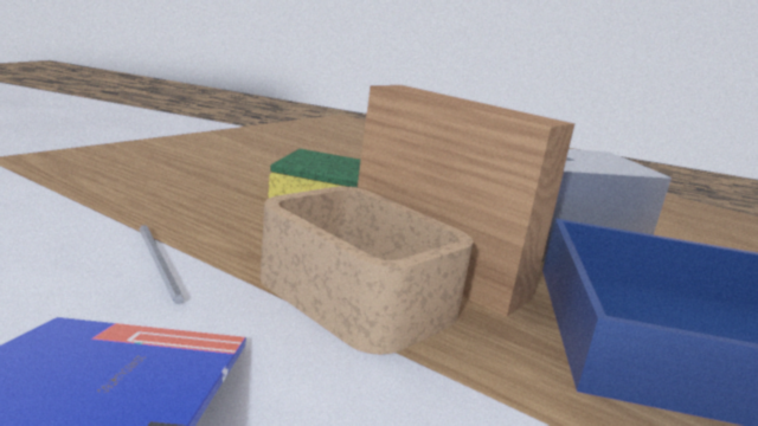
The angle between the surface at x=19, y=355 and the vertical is 75 deg.
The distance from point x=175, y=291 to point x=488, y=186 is 153 millimeters.
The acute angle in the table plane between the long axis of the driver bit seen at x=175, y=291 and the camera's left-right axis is 59 deg.
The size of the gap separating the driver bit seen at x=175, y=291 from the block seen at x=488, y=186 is 106 millimeters.
